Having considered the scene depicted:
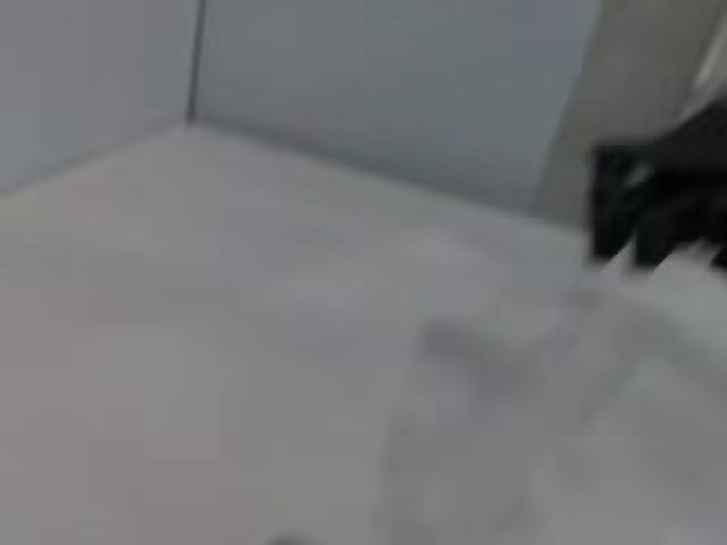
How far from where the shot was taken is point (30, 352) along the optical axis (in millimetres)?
434

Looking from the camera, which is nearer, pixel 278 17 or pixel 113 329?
pixel 113 329

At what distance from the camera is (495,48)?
0.779 metres

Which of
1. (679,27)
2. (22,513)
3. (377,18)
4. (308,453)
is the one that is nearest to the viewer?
(22,513)

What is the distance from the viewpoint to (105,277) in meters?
0.523

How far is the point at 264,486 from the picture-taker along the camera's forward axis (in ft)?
1.244

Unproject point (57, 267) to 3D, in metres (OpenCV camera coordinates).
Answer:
(-0.223, -0.006, 0.522)

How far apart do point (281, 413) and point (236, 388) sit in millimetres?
35

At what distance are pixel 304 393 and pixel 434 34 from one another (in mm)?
491

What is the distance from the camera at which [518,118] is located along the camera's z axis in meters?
0.811

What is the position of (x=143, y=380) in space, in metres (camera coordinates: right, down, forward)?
(-0.132, 0.066, 0.433)

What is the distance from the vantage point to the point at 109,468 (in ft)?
1.206

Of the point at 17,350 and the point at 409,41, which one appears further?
the point at 409,41

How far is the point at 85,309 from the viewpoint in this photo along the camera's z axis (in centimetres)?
48.5

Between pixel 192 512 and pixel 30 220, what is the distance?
1.082ft

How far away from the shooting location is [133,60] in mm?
703

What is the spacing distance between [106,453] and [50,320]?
0.428ft

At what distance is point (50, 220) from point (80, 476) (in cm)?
28.9

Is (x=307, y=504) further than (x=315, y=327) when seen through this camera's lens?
No

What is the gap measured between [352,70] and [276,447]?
53.1cm

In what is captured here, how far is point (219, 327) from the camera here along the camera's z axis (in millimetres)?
500

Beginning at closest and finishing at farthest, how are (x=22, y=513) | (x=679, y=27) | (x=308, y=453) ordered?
(x=22, y=513) → (x=308, y=453) → (x=679, y=27)

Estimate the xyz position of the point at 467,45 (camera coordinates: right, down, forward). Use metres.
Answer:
(0.125, -0.258, 0.782)
